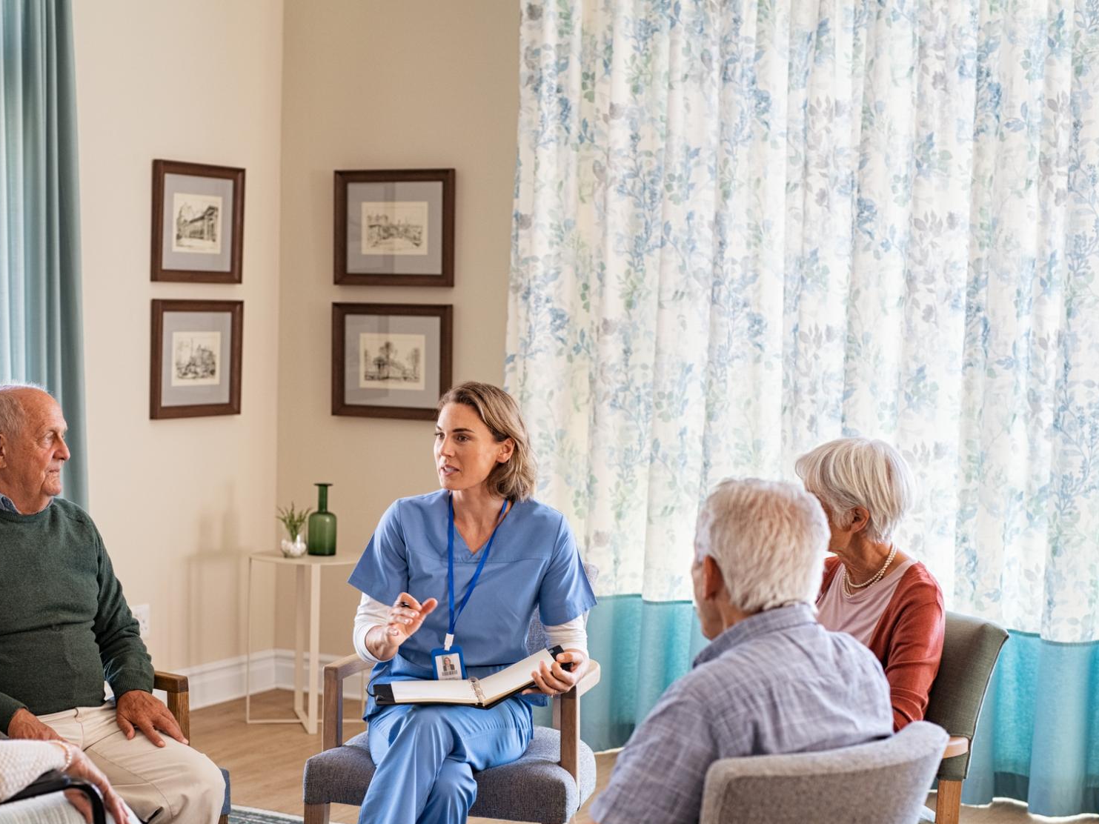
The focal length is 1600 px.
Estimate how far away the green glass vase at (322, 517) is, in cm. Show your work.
Edges: (322, 482), (322, 555)
Real size: about 26.6 cm
Size in pixels = 555 - 482 = 73 px
Depth = focal length * real size / size in pixels = 1600 * 26.6 / 73 = 583.0 cm
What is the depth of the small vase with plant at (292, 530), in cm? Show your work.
Edges: (292, 503), (287, 557)
Real size: about 19.9 cm
Size in pixels = sqrt((292 - 287)^2 + (557 - 503)^2) = 54 px
Depth = focal length * real size / size in pixels = 1600 * 19.9 / 54 = 589.6 cm
